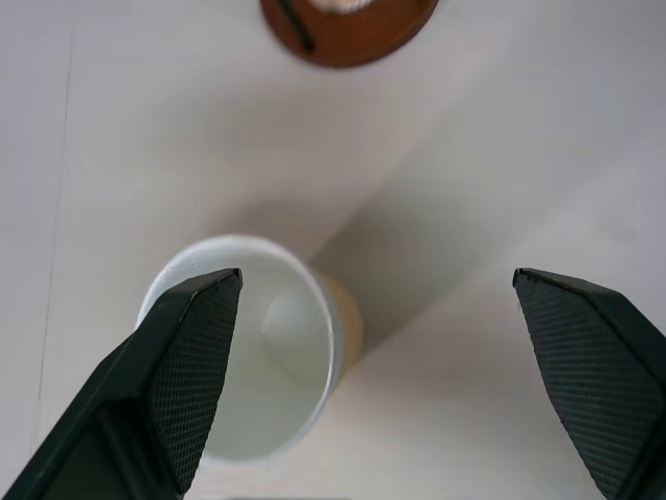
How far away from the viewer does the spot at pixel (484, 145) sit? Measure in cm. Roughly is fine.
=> Approximately 20 centimetres
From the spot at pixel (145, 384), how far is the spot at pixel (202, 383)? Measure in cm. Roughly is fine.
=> Approximately 2 centimetres
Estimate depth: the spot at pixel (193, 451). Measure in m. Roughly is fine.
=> Approximately 0.07 metres
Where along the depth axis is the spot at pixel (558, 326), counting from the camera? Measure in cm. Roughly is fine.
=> Approximately 8 centimetres
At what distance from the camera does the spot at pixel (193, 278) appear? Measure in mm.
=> Approximately 91 millimetres
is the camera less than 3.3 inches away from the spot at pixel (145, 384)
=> Yes
